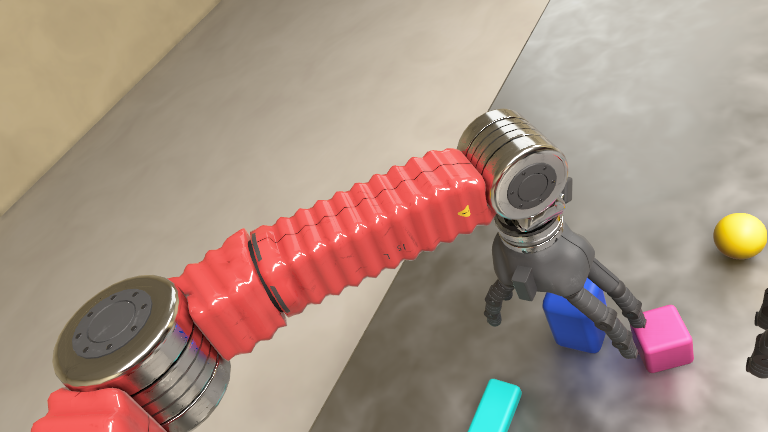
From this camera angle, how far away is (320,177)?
261.4 centimetres

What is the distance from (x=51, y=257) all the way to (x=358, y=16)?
7.001 ft

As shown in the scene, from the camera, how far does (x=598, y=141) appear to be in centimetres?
91.7

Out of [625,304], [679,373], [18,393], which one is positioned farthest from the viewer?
[18,393]

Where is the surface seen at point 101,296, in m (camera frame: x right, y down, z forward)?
(-0.214, 0.061, 0.455)

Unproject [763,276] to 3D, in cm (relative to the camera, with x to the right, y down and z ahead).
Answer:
(42.8, 6.8, 67.7)

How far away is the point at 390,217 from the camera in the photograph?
459 millimetres

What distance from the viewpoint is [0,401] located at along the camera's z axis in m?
2.433

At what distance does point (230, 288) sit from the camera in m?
0.441

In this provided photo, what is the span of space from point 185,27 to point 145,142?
1.364 m

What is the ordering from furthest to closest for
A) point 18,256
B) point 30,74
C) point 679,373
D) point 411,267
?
point 30,74 → point 18,256 → point 411,267 → point 679,373

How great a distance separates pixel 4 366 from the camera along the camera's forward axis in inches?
101.65

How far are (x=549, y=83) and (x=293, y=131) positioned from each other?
2049 mm

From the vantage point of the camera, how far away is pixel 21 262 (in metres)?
3.135

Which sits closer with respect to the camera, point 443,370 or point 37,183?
point 443,370

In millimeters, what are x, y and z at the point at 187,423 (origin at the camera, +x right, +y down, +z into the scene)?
(-145, 153, 442)

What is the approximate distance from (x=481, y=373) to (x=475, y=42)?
238.1cm

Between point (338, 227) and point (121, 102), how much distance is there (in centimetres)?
409.9

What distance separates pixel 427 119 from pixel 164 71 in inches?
94.18

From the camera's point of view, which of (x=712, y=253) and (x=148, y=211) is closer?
(x=712, y=253)

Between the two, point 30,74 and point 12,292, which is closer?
point 12,292

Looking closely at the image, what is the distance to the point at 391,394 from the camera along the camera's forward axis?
0.761 m

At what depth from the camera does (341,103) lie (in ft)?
9.716
